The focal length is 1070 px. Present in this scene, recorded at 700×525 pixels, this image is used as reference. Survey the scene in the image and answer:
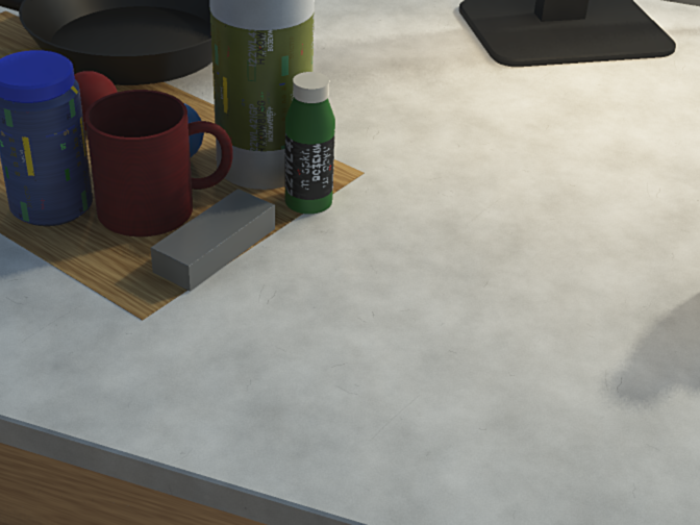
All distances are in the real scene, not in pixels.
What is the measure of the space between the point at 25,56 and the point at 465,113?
1.459ft

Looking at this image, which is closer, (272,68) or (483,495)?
(483,495)

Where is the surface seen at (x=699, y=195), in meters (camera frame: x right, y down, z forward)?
(0.321, -0.062, 0.990)

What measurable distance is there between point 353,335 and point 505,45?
520 millimetres

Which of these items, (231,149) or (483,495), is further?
(231,149)

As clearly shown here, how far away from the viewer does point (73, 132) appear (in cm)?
86.9

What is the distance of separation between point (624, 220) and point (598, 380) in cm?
21.7

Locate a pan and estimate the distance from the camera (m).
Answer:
(122, 35), 1.196 m

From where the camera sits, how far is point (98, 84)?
39.53 inches

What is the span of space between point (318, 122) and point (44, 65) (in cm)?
22.5

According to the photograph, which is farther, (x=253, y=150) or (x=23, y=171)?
(x=253, y=150)

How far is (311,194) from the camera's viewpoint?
92.7 centimetres

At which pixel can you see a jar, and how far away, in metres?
(41, 136), 0.851 metres

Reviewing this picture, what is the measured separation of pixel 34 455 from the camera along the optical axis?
193.3cm

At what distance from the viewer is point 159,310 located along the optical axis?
2.716 ft

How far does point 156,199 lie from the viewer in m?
0.884

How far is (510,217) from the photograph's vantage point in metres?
0.949

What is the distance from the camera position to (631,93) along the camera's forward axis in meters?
1.145

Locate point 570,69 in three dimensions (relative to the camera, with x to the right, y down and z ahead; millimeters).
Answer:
(243, -213, 1184)
